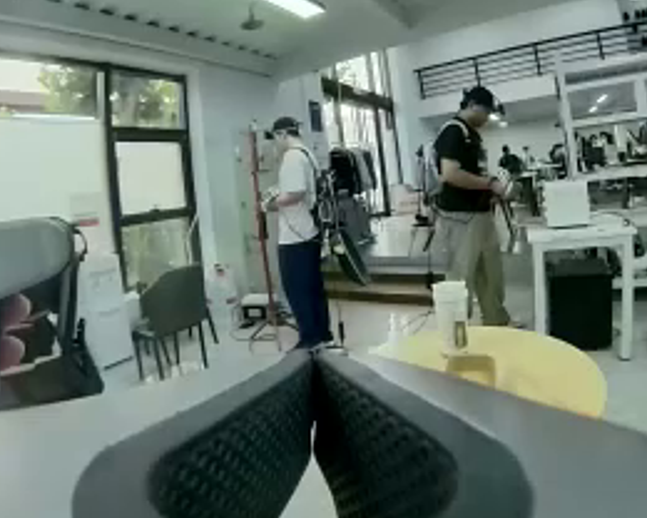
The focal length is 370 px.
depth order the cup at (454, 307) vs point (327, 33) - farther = point (327, 33)
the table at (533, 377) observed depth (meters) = 0.8
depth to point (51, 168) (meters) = 2.8
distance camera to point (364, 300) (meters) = 3.8
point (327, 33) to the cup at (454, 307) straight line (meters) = 3.7
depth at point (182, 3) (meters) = 2.5
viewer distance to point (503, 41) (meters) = 5.4
